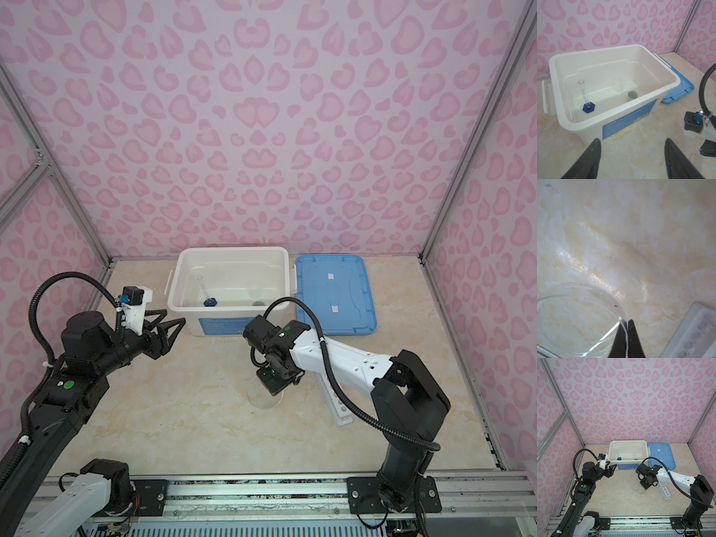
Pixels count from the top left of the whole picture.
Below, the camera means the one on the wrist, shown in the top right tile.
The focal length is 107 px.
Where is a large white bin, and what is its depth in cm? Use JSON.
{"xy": [615, 113], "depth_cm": 21.2}
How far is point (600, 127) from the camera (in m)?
0.246
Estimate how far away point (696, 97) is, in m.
0.546
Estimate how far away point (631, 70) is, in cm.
49.3
